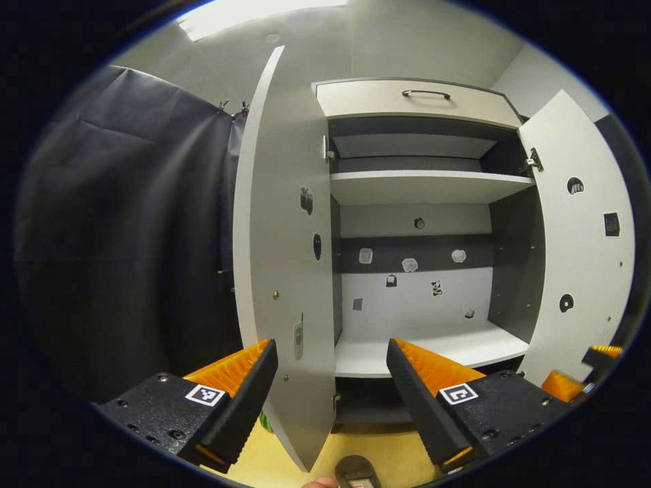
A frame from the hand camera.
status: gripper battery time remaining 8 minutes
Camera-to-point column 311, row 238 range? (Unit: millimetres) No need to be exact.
265
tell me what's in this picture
a two-jawed gripper with orange parts points at a pale cabinet with its doors open and small stickers inside, next to a hanging black sheet.
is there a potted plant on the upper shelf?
no, there's no potted plant on it.
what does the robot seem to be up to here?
reaching toward an open cabinet
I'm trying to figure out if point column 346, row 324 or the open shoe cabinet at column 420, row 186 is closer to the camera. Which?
open shoe cabinet at column 420, row 186
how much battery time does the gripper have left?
8 minutes
